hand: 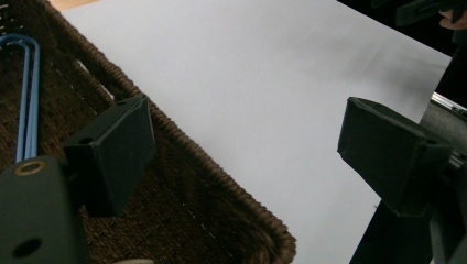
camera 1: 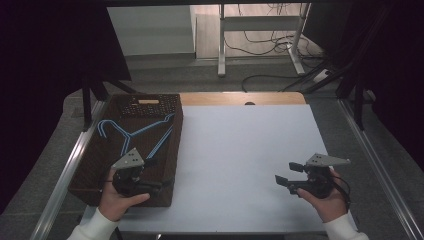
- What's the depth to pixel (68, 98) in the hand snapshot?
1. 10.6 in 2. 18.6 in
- 1
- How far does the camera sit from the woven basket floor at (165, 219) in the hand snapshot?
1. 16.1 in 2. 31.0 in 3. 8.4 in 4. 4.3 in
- 3
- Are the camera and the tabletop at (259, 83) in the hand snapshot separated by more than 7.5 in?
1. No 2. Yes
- 2
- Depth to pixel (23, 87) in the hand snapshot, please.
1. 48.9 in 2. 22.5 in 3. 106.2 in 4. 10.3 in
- 4
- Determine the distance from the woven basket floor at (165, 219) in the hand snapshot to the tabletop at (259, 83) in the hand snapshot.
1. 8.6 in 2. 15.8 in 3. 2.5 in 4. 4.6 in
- 1
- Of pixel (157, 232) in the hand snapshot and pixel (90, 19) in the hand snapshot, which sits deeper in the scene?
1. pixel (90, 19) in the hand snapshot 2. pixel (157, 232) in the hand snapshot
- 1
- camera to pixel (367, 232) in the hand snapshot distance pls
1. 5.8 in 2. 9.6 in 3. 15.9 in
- 2
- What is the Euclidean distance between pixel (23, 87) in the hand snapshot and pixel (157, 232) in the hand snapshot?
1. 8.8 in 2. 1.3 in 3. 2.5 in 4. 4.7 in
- 1
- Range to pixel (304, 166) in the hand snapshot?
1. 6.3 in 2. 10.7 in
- 2
